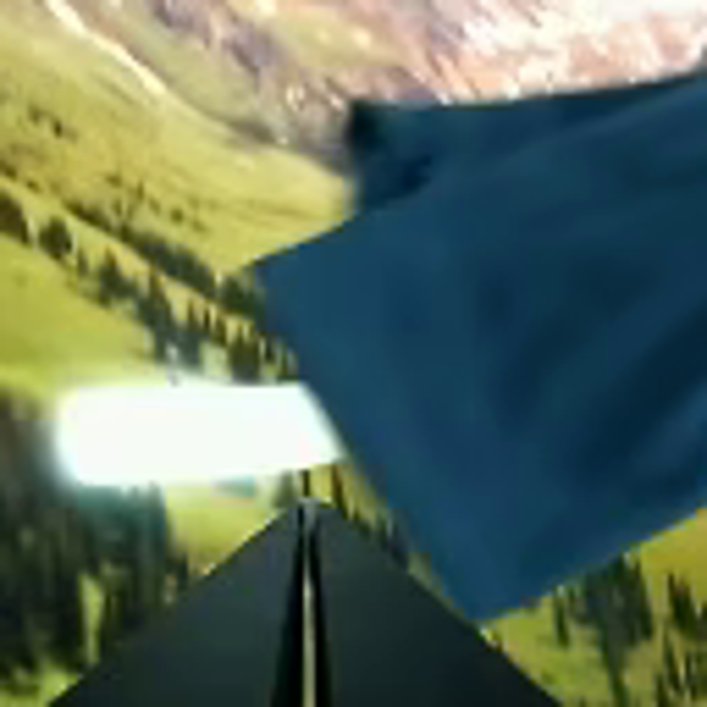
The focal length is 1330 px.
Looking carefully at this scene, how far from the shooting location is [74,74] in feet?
1.81

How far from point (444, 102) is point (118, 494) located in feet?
0.77

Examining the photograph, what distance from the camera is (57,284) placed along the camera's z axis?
1.734 ft

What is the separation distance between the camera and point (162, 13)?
57.5 centimetres

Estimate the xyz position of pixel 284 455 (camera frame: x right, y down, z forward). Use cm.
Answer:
(-2.8, 4.2, 54.7)

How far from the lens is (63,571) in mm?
501

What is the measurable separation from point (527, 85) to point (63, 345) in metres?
0.26

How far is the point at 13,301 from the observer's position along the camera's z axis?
0.52 metres

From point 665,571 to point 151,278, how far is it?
263mm

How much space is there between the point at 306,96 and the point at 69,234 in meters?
0.13

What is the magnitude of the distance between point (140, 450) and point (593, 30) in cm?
30.9

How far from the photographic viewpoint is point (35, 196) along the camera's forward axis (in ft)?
1.75

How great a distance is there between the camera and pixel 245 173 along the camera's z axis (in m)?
0.57

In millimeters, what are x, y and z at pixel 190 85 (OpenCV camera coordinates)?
(-70, -116, 571)

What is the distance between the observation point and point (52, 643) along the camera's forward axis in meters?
0.49

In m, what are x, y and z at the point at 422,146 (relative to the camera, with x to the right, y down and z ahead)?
(0.030, -0.091, 0.583)

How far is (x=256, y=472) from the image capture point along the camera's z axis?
0.54 metres

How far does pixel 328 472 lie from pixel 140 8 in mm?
216
